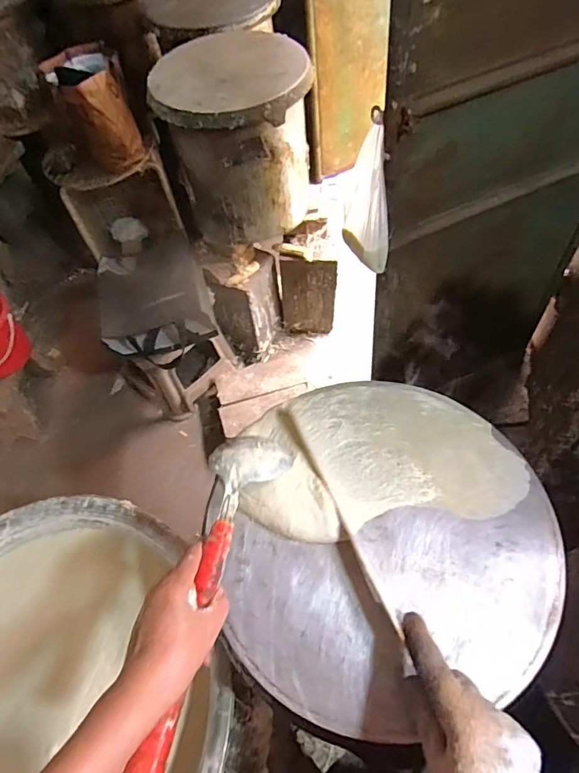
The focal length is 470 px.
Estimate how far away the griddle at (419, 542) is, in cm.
53.1
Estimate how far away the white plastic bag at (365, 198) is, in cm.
89.9
